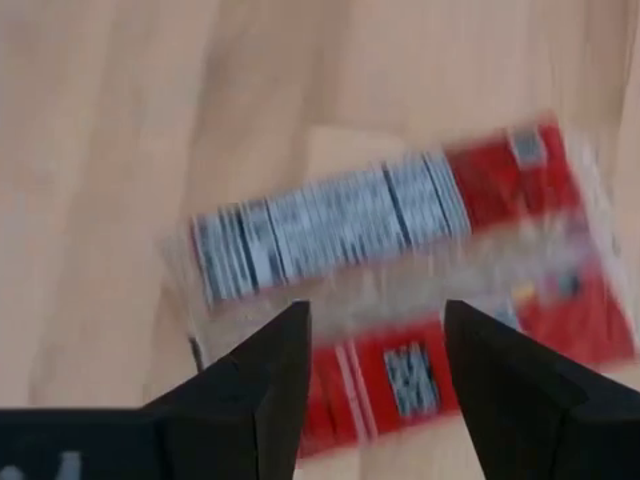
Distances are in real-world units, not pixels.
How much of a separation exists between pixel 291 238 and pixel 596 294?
0.411 feet

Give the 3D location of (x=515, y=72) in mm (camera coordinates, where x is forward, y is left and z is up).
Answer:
(186, -87, 74)

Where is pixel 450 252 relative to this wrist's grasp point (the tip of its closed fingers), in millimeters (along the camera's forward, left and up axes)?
(59, -35, 14)

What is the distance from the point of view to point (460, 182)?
0.173m

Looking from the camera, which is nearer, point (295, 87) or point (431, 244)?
point (431, 244)

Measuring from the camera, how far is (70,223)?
18.5 centimetres

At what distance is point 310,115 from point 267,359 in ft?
0.447

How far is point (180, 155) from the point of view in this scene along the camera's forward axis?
18.7cm

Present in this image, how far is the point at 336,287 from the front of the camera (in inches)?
6.60

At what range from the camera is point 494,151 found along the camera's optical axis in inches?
6.99

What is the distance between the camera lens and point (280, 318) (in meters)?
0.094

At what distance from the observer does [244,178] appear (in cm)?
18.5

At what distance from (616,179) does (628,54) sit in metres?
0.058

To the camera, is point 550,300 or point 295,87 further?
point 295,87

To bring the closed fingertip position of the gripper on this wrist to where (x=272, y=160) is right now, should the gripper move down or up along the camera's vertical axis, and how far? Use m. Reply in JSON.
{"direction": "up", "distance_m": 0.053}

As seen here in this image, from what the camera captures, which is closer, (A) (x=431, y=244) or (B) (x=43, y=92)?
(A) (x=431, y=244)

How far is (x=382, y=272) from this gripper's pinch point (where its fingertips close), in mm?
61

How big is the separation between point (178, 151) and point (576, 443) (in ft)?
0.575

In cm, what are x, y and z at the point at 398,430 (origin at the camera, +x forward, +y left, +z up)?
(16.7, -3.1, -7.5)

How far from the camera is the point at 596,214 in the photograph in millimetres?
177

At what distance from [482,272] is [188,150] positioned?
5.20 inches

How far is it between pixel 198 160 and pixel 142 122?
30 mm

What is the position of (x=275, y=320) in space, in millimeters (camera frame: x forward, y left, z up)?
(92, 9, -17)

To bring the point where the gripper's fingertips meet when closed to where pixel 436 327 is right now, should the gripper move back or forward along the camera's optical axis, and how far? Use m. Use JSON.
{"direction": "forward", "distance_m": 0.056}

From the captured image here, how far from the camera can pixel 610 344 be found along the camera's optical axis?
0.550 ft
